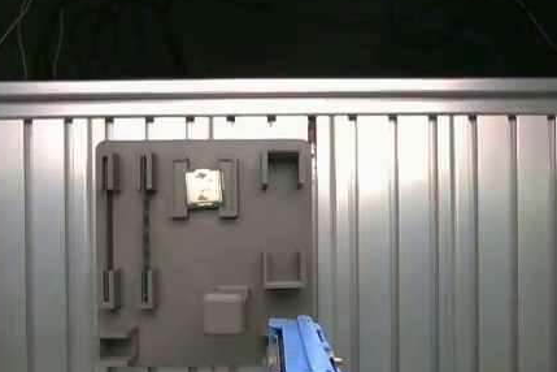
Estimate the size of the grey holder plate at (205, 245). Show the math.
Real size ~ 21.8 cm
Edges: (202, 139), (208, 365)
Apparent size = sqrt((208 - 202)**2 + (365 - 139)**2) = 226 px
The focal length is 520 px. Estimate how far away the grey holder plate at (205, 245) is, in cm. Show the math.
Depth = focal length * real size / apparent size = 520 * 21.8 / 226 = 50.2 cm
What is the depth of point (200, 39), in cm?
133.4
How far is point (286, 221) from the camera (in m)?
0.496
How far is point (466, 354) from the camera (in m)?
0.508
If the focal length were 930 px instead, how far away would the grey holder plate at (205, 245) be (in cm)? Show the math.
Depth = focal length * real size / apparent size = 930 * 21.8 / 226 = 89.7 cm
